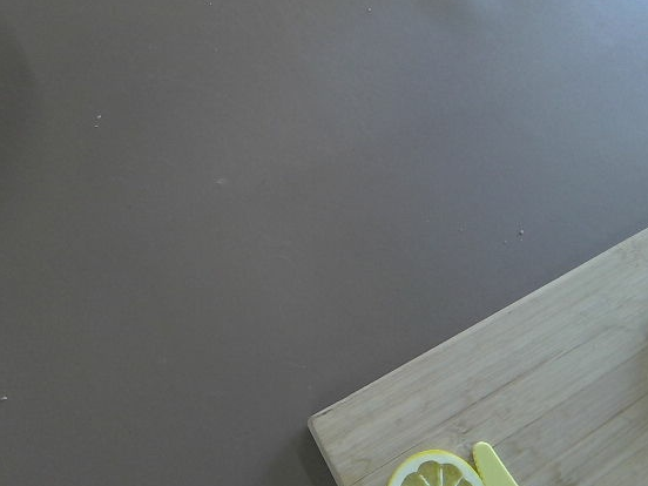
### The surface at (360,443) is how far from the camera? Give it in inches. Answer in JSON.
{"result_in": 11.8}

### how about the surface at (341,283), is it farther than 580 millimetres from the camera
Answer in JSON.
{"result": false}

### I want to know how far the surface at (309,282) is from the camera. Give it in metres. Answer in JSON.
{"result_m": 0.347}

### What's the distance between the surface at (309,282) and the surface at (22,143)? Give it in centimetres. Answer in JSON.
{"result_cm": 20.6}

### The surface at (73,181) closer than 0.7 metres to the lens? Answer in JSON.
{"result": true}

